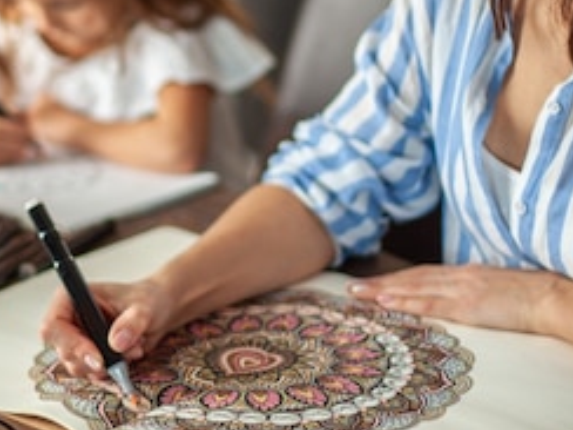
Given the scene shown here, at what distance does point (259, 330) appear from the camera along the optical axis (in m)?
1.51

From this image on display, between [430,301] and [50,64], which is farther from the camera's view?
[50,64]

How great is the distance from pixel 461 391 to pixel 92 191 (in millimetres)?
568

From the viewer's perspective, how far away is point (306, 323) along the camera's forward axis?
152cm

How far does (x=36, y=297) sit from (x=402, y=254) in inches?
17.1

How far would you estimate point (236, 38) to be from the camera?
7.31ft

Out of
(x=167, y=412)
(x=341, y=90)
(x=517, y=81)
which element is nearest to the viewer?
(x=167, y=412)

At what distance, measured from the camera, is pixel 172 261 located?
1.55m

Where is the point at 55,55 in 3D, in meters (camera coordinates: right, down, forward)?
(-0.27, -0.19, 2.24)

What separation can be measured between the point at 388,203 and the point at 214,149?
581 mm

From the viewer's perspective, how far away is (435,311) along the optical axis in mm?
1519

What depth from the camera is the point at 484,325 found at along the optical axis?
1.51 m

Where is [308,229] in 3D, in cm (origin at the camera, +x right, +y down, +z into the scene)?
(2, 1, 164)

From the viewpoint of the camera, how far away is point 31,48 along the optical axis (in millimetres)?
2250

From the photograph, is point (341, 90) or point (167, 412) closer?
point (167, 412)

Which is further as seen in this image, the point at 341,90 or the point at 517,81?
the point at 341,90

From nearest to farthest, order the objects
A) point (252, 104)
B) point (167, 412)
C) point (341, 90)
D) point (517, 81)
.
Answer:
point (167, 412), point (517, 81), point (341, 90), point (252, 104)

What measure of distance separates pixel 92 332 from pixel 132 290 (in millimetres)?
76

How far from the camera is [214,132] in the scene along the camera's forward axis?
2320 millimetres

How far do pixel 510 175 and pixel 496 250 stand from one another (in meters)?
0.07

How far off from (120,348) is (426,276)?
0.27 meters

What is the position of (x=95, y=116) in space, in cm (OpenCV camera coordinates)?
(-22, -11, 219)

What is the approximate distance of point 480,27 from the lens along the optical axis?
1639 mm
